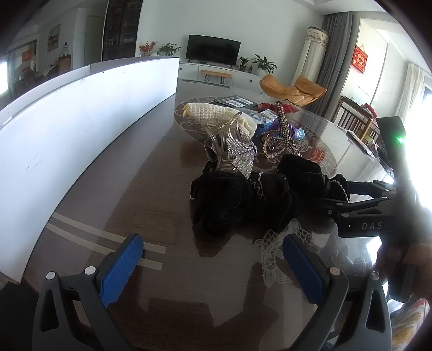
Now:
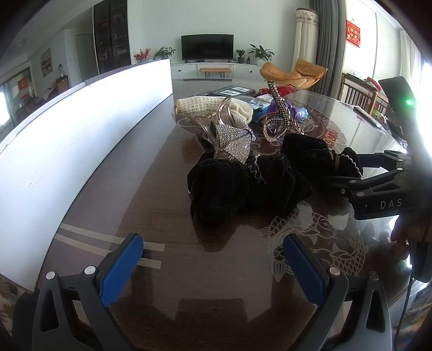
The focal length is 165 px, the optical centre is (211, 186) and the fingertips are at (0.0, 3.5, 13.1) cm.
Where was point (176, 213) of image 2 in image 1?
[178, 217]
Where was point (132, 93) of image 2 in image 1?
[140, 86]
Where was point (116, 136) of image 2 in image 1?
[118, 129]
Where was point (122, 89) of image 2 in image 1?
[132, 81]
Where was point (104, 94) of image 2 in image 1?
[115, 83]
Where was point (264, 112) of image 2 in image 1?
[266, 129]
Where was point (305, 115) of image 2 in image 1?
[302, 135]
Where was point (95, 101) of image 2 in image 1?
[106, 89]
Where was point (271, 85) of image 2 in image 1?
[279, 105]
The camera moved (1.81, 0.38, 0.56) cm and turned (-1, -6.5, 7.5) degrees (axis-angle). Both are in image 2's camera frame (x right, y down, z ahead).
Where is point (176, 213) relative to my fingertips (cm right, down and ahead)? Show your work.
Match in image 1: (178, 217)
Lens distortion: small
Corrected for the turn = (178, 217) rotated by (1, 6.5, -7.5) degrees = (201, 216)
Disparity in x = 201 - 176 = 25 px
Pixels from centre = 201 - 211 = -10 px
Depth = (focal length × move right - pixels from centre × move ahead) / disparity = (165 × 1.81 - (-10) × 0.56) / 25 = (298.65 - (-5.6)) / 25 = 304.25 / 25 = 12.2 cm
Right of the camera = (x - centre x) × depth / focal length = (176 - 211) × 12.2 / 165 = -2.6 cm
Down from the camera = (y - centre y) × depth / focal length = (213 - 186) × 12.2 / 165 = 2.0 cm
Offset = (right, down, depth) - fingertips = (-2.6, 2.0, 12.2) - (0.0, 3.5, 13.1) = (-2.6, -1.5, -0.9) cm
Between the fingers? maybe
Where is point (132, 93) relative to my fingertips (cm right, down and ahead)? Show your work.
Match in image 1: (140, 86)
Lens distortion: significant, but it mostly cancels in the depth
Corrected for the turn = (140, 86) rotated by (1, 6.5, -7.5) degrees = (149, 95)
Disparity in x = 149 - 132 = 17 px
Pixels from centre = 149 - 211 = -62 px
Depth = (focal length × move right - pixels from centre × move ahead) / disparity = (165 × 1.81 - (-62) × 0.56) / 17 = (298.65 - (-34.72)) / 17 = 333.37 / 17 = 19.6 cm
Right of the camera ≈ -11.8 cm
Down from the camera ≈ -13.9 cm
Offset = (right, down, depth) - fingertips = (-11.8, -13.9, 19.6) - (0.0, 3.5, 13.1) = (-11.8, -17.4, 6.5) cm
Between the fingers? no
